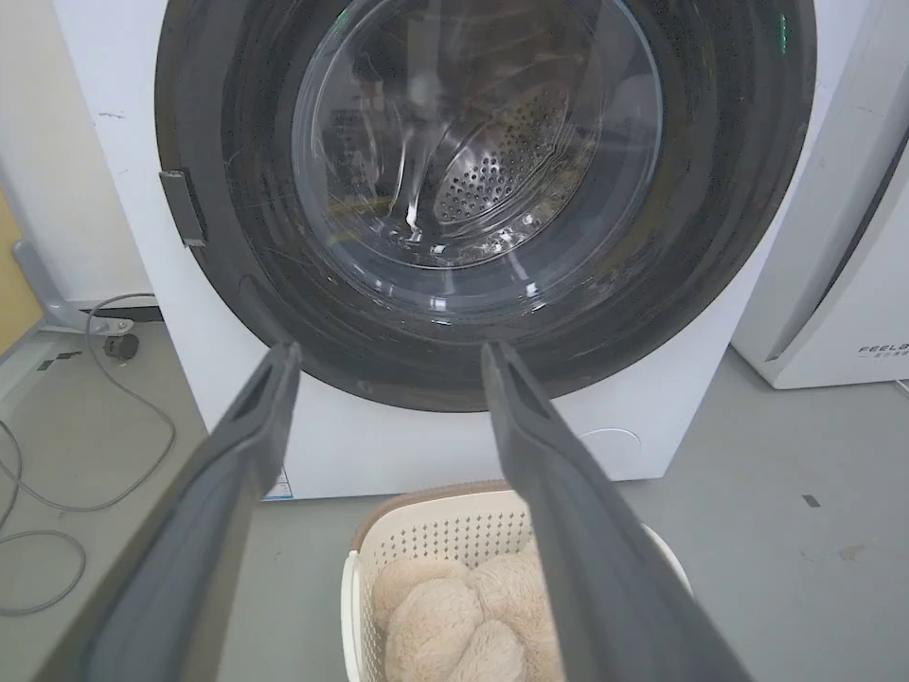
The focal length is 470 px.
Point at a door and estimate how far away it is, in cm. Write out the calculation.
Pixel: (707, 190)
Edge pixels: (192, 206), (777, 206)
Apparent size = 777 - 192 = 585 px
True size ≈ 47.7 cm
Distance from the camera = focal length · true size / apparent size = 470 · 47.7 / 585 = 38.3 cm
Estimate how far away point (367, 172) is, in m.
0.428
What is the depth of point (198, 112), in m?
0.342
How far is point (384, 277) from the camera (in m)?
0.480
